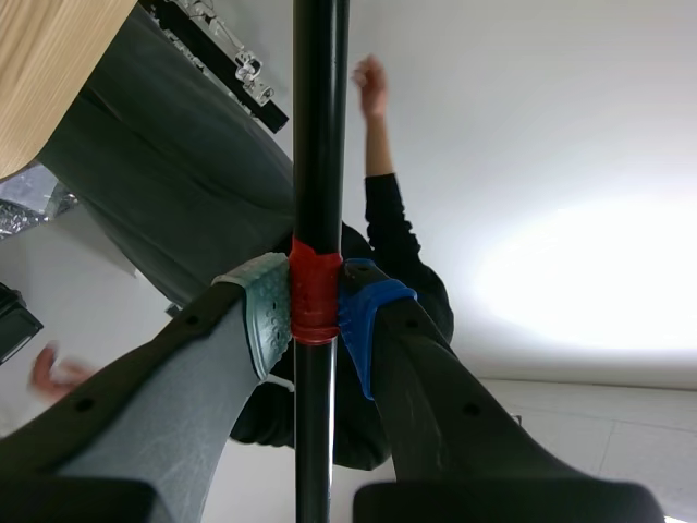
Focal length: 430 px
Q: distance between point <96, 50> and point <550, 421> (m)? Use a full sentence.
The distance from point <96, 50> to point <550, 421> is 2.43 m.
Give me the depth of point <564, 445>. Answer in m. Use a full sentence.
The picture puts point <564, 445> at a depth of 2.02 m.
please estimate depth for point <550, 421>
Answer in m. Use a full sentence.
The estimated depth of point <550, 421> from the camera is 2.19 m.
Tell me the distance from the viewpoint to point <139, 318>. Answer in m. Use a full sentence.
The depth at point <139, 318> is 2.26 m.
Is point <58, 119> or is point <78, 317> the farther one from the camera? Use a full sentence.
Comparing point <58, 119> with point <78, 317>, the object at greater depth is point <78, 317>.
In this picture, how far from the camera is point <71, 351> (m)? Use a full sentence.
Point <71, 351> has a depth from the camera of 2.12 m.
